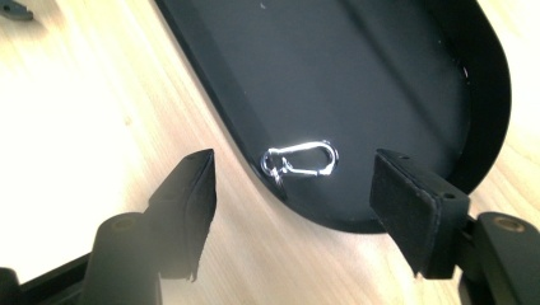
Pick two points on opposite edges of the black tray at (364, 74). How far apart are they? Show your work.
Physical size: about 16.3 cm
Edges: (222, 116), (508, 116)
Size in the image = 508 - 222 = 286 px
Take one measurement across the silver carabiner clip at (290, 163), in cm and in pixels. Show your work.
Physical size: about 4.9 cm
Edges: (263, 169), (338, 154)
Size in the image = sqrt((338 - 263)^2 + (169 - 154)^2) = 76 px
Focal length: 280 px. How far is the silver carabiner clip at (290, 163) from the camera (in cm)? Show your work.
Distance = focal length * physical size / size in the image = 280 * 4.9 / 76 = 18.1 cm
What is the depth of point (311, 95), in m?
0.18
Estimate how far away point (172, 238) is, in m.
0.07
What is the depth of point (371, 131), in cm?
18.0
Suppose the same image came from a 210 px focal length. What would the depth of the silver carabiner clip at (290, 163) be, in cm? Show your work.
Distance = focal length * physical size / size in the image = 210 * 4.9 / 76 = 13.5 cm
